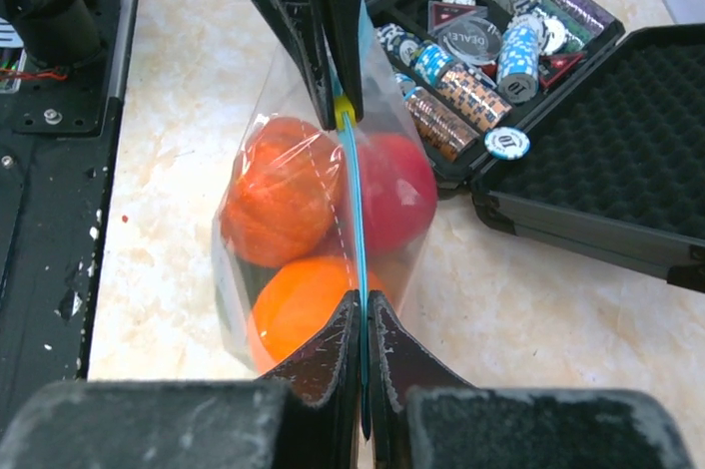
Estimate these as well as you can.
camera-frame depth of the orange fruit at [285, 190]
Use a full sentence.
The distance from the camera to the orange fruit at [285, 190] is 20.0 cm.
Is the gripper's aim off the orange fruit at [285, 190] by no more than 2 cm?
Nope.
